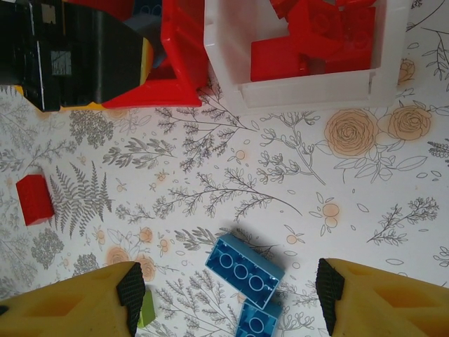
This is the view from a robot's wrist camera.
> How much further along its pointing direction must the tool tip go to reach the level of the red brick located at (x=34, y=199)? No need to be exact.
0.25 meters.
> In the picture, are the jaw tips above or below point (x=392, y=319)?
Above.
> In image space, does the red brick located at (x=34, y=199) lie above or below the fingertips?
Above.
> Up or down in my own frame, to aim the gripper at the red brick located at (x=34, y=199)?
Down.
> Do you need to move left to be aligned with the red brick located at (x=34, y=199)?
Yep.
